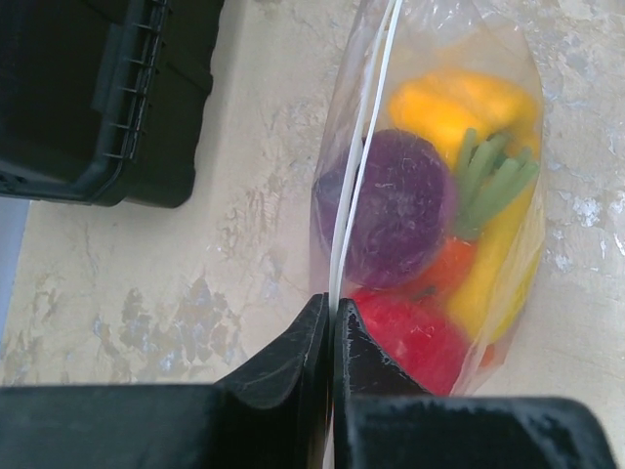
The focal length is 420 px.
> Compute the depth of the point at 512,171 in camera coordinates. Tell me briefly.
About 19.6 cm from the camera.
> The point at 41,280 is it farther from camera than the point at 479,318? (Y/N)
Y
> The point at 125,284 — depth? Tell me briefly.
Estimated at 47.5 cm.
